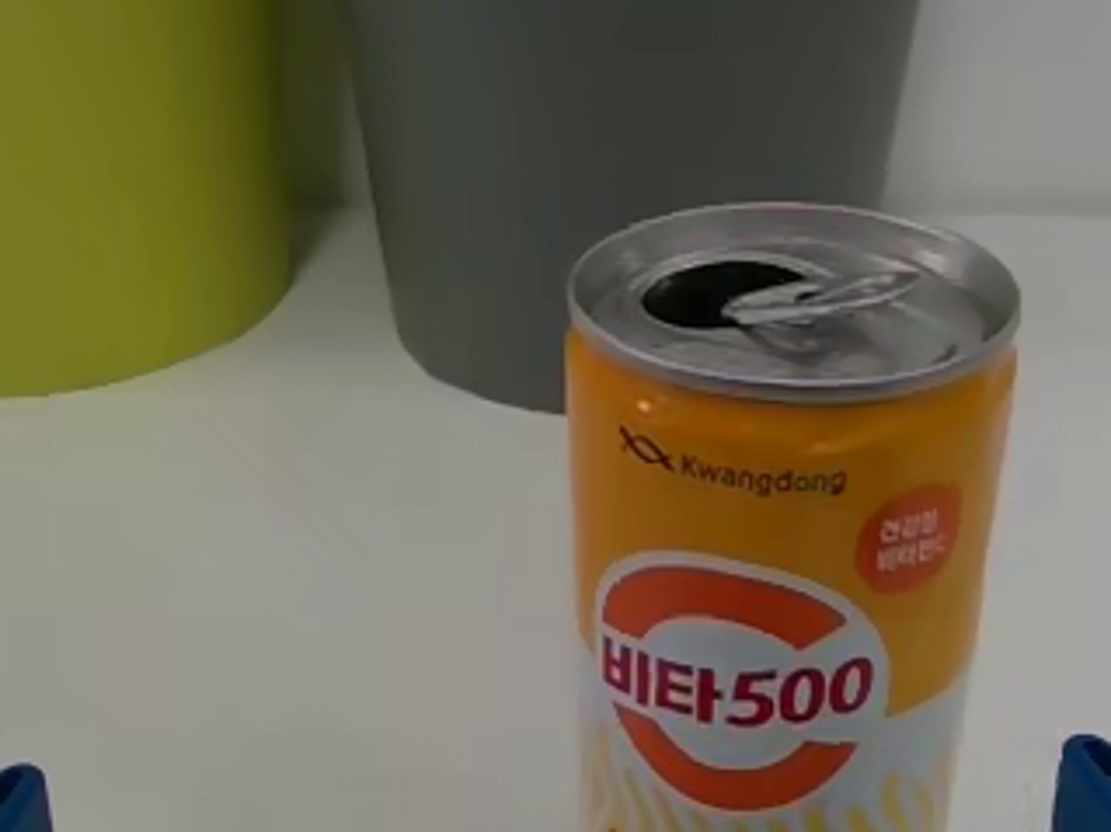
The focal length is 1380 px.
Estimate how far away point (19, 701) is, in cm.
30.0
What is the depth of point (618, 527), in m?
0.155
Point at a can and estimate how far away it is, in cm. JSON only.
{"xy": [785, 489], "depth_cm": 14.2}
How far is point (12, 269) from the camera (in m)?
0.407
